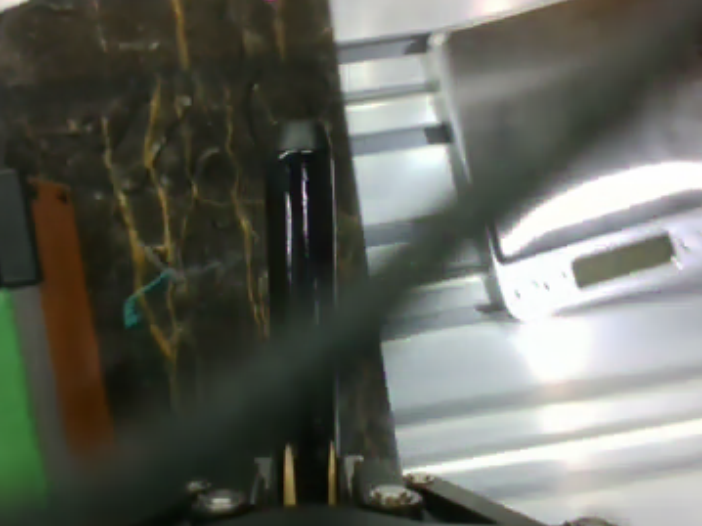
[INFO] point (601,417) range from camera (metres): 0.39
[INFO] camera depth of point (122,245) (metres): 0.36
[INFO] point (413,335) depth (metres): 0.38
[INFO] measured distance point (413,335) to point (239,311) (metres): 0.07
